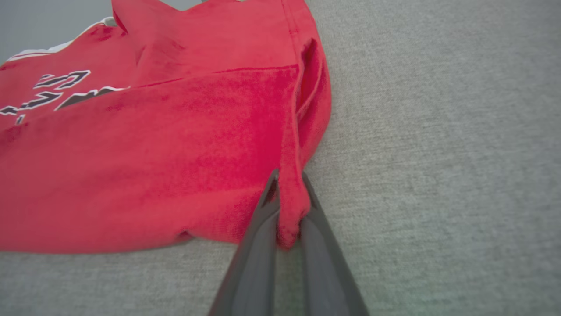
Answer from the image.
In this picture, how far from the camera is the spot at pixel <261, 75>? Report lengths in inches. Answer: Somewhere near 4.7 in.
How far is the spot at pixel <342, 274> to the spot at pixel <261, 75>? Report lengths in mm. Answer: I'd say 101 mm.
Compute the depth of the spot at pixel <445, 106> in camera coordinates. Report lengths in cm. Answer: It's about 10.6 cm away.
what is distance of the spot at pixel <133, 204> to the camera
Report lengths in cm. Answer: I'd estimate 10.1 cm.
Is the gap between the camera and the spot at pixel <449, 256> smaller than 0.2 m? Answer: yes
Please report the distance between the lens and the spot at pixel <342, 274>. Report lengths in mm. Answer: 57 mm, roughly.
